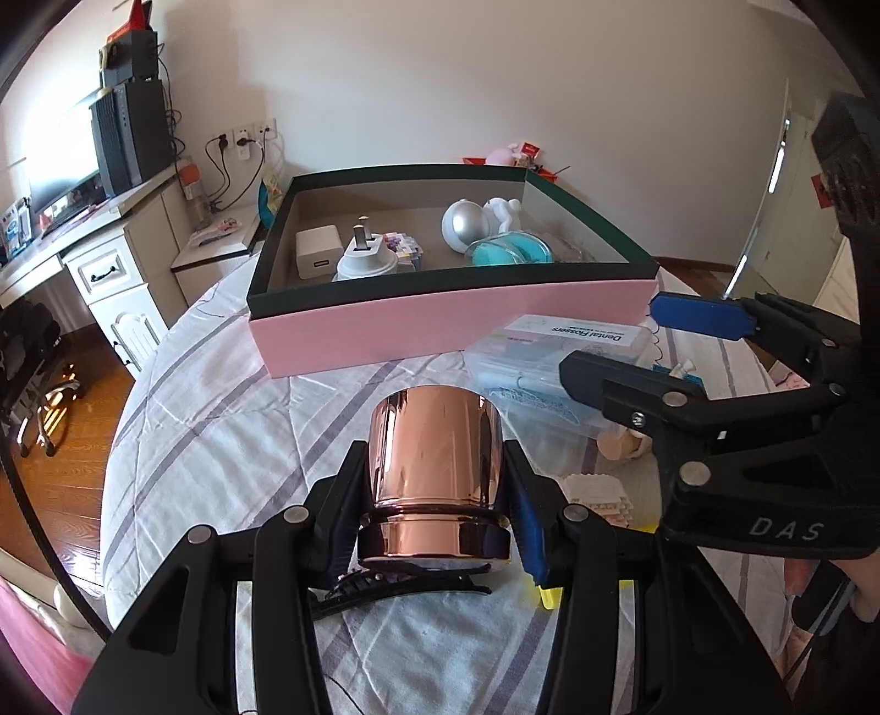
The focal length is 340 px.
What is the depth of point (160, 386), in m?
0.175
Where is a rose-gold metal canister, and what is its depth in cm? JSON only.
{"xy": [435, 438], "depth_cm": 9.6}
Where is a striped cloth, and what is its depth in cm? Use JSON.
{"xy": [215, 443], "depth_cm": 15.4}
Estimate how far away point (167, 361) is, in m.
0.191
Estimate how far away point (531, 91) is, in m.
1.029
